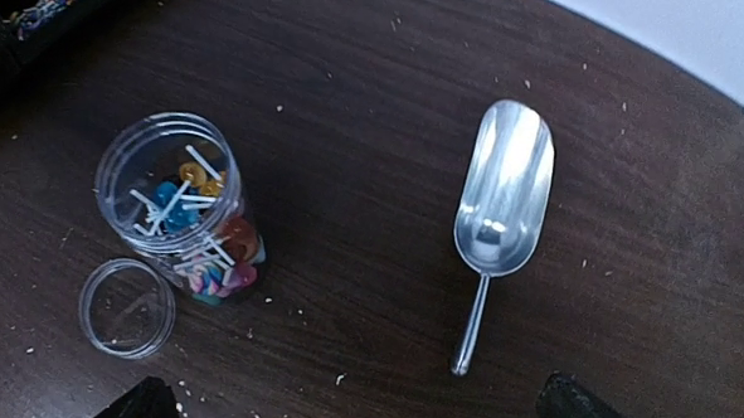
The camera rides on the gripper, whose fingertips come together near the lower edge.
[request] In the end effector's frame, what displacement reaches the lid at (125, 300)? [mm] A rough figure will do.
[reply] Left 152 mm, down 89 mm and forward 135 mm
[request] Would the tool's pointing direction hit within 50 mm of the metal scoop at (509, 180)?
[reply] No
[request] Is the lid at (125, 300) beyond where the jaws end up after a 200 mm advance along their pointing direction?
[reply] No
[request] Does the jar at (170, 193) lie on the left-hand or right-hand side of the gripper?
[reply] Left
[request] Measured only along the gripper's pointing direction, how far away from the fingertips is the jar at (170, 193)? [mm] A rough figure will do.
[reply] 122 mm
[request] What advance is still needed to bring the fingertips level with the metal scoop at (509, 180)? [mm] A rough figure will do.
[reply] 172 mm
